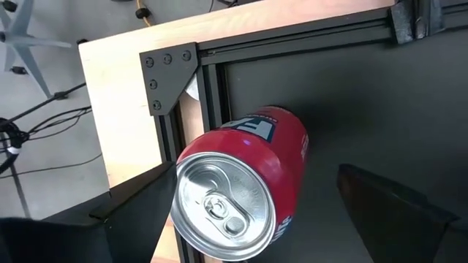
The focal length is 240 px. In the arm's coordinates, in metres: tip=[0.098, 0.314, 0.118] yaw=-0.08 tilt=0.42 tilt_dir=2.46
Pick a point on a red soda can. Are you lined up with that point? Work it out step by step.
Red soda can: at (245, 182)
Where the gripper would land: (258, 175)
Offset right in the image ≈ -0.001 m
Offset up in the image ≈ 0.001 m
Image right, in the arm's axes = (cos(yaw), sin(yaw)) = (cos(-0.08), sin(-0.08)) = (0.997, -0.080)
Image up, in the arm's axes = (-sin(yaw), cos(yaw)) = (0.080, 0.997)
Move = offset right × image right + offset up × image up = -0.001 × (0.997, -0.080) + 0.001 × (0.080, 0.997) = (-0.001, 0.001) m
Target = tip + move = (0.098, 0.314) + (-0.001, 0.001) = (0.097, 0.315) m
Distance to move = √((-0.001)² + 0.001²) = 0.001 m
Lined up (within 0.02 m)? 0.001 < 0.02, so yes
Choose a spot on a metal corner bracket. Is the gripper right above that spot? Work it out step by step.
Metal corner bracket: at (164, 74)
Where the gripper would land: (258, 175)
Offset right in the image ≈ -0.108 m
Offset up in the image ≈ 0.061 m
Image right, in the arm's axes = (cos(yaw), sin(yaw)) = (cos(-0.08), sin(-0.08)) = (0.997, -0.080)
Image up, in the arm's axes = (-sin(yaw), cos(yaw)) = (0.080, 0.997)
Move = offset right × image right + offset up × image up = -0.108 × (0.997, -0.080) + 0.061 × (0.080, 0.997) = (-0.103, 0.069) m
Target = tip + move = (0.098, 0.314) + (-0.103, 0.069) = (-0.005, 0.383) m
Distance to move = √((-0.103)² + 0.069²) = 0.124 m
Lined up (within 0.02 m)? 0.124 ≥ 0.02, so no
